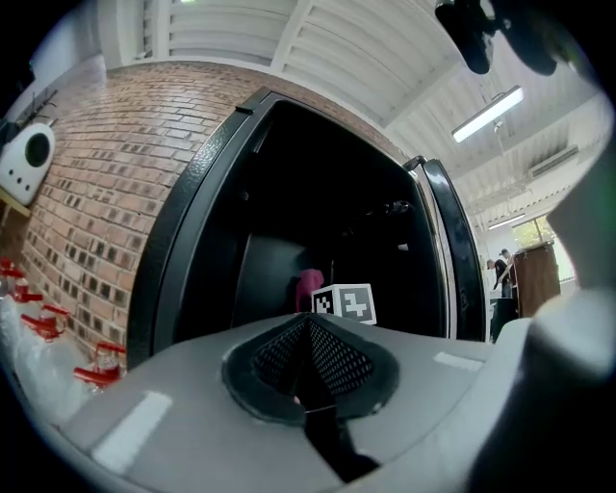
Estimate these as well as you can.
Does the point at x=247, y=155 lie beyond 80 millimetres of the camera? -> Yes.
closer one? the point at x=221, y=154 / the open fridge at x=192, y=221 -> The open fridge at x=192, y=221.
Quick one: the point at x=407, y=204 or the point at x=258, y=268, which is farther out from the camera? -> The point at x=258, y=268.
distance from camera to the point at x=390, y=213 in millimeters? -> 273 millimetres.
